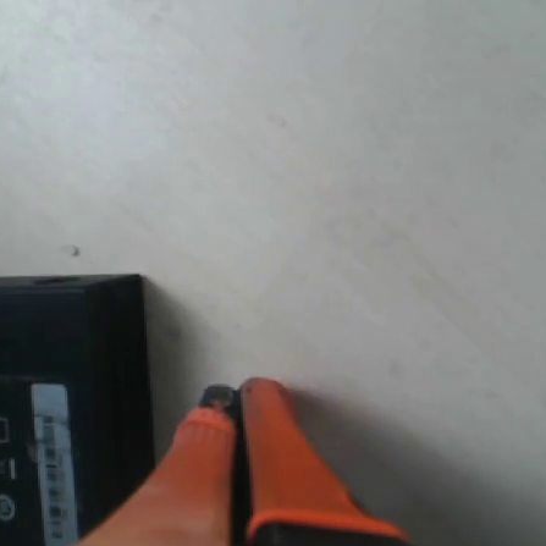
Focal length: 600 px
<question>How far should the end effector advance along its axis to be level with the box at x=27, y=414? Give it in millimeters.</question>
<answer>5</answer>
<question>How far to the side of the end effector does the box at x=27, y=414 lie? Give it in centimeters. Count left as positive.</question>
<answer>4.4</answer>
